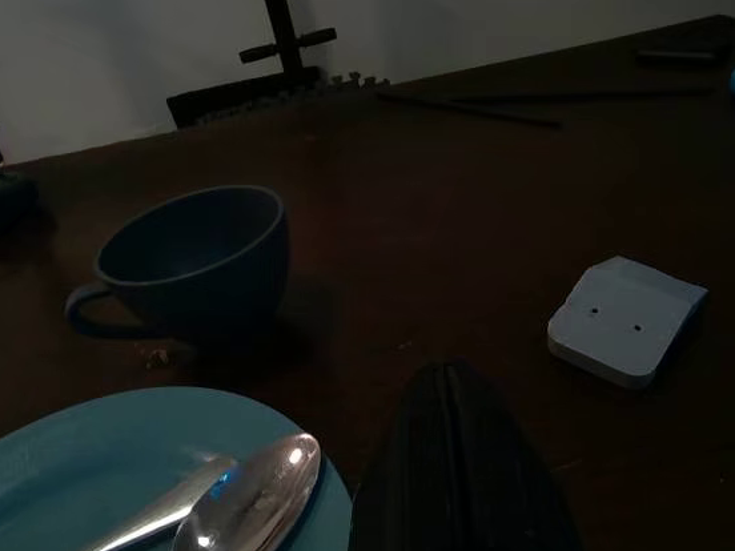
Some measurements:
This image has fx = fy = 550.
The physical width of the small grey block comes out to 4.9 centimeters.
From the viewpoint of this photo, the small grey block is 23.4 centimeters away.
